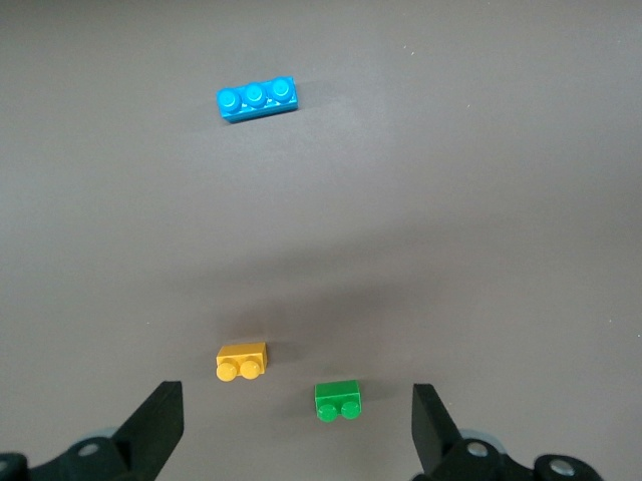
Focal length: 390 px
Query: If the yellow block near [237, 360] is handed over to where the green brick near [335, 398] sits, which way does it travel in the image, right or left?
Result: right
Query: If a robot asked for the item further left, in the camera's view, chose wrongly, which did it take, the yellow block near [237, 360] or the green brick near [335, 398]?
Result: the green brick
